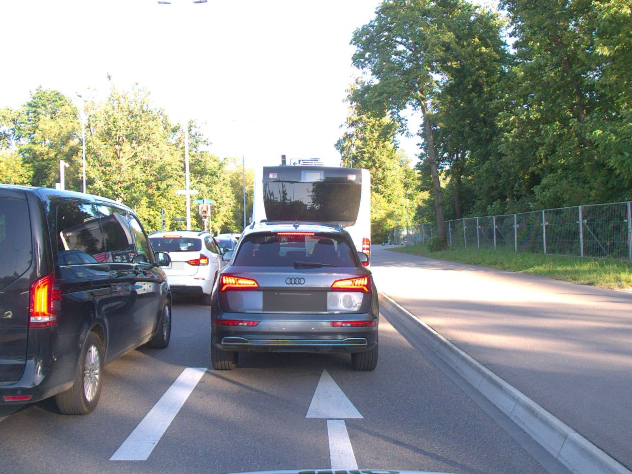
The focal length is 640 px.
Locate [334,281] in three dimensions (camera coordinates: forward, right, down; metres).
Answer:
(6.54, 0.19, 0.43)

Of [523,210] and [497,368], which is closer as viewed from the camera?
[497,368]

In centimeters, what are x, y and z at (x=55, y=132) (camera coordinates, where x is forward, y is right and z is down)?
(7693, -3141, -1207)

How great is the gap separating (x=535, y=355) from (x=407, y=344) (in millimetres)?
2216

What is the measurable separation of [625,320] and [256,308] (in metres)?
5.92

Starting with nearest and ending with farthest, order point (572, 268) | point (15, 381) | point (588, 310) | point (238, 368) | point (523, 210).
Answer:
1. point (15, 381)
2. point (238, 368)
3. point (588, 310)
4. point (572, 268)
5. point (523, 210)

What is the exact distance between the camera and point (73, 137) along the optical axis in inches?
3131

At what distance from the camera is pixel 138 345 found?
279 inches

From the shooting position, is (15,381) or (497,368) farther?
(497,368)

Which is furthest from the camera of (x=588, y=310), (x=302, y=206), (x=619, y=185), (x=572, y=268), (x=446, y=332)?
(x=619, y=185)

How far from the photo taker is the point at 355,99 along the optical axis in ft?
141

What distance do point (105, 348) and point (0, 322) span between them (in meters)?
1.42

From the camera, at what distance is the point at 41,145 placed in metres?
79.2

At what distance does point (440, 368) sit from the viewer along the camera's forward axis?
7513mm

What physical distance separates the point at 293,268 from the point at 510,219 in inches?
1166

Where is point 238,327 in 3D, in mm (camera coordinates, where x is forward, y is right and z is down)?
(6466, -788, 876)

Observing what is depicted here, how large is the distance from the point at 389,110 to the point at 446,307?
26952 mm

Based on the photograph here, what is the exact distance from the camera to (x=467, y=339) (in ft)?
27.0

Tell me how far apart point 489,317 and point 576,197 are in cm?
1698

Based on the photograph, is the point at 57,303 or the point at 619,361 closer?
the point at 57,303

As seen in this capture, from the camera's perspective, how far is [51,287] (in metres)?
4.62

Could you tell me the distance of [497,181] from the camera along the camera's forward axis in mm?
37902

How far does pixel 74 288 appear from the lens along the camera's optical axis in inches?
192
